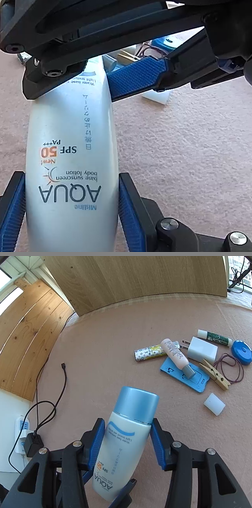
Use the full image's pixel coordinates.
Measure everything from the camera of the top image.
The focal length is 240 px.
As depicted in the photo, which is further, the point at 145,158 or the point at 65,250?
the point at 145,158

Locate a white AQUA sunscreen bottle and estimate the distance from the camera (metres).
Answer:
(70, 192), 0.098 metres

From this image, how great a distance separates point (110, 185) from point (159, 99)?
158 mm

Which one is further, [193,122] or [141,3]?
[193,122]

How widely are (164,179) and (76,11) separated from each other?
16.0 centimetres

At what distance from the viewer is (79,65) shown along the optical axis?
0.321 feet

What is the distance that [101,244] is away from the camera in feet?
0.304

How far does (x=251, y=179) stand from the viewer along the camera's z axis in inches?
8.47

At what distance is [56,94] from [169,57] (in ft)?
0.217

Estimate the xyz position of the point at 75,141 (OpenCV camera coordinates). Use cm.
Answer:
(-2.3, 0.7, 11.0)

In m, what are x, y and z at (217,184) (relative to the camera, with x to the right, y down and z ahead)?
(0.084, 0.052, 0.202)

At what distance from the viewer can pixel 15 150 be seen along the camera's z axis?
0.172 m

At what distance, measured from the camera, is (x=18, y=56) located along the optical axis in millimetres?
245

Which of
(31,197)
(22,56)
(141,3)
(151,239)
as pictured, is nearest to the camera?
(141,3)

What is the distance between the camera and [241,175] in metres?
0.215

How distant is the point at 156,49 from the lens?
327mm

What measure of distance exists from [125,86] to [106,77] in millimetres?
13

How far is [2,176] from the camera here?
0.155m
